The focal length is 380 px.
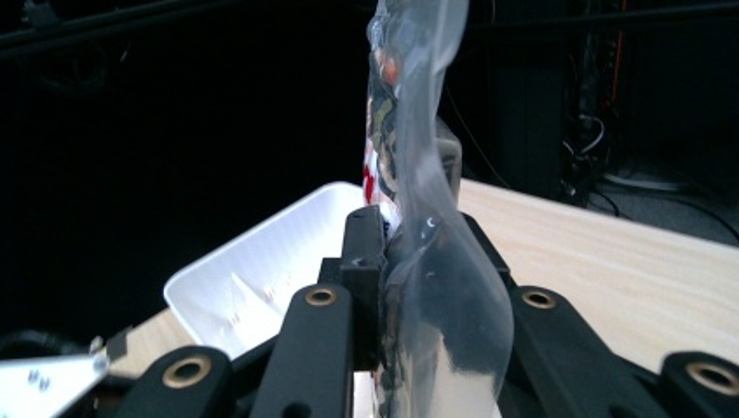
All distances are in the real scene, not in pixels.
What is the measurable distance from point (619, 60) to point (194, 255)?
1.721 metres

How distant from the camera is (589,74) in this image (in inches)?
58.89

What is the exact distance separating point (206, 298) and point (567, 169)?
4.677 ft

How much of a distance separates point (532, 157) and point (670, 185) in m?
0.601

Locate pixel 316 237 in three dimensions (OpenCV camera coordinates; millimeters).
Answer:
(-68, 38, 492)

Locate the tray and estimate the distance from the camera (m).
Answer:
(262, 262), 0.449 m

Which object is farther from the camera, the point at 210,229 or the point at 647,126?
the point at 647,126

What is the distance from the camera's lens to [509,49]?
124.6 cm

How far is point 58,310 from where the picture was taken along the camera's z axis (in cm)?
84.5

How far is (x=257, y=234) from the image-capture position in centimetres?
43.8

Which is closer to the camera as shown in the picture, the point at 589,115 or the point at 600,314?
the point at 600,314

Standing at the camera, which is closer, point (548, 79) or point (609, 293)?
point (609, 293)

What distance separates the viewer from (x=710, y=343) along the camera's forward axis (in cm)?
30.1

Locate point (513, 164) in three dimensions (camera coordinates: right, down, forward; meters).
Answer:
(0.562, -0.172, 1.473)

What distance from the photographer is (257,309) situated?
43.2 centimetres

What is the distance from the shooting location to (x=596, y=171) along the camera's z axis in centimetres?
156.8

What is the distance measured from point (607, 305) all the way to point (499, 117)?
1.174 m

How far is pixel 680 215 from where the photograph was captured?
1.403m

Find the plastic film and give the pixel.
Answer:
[427, 288]
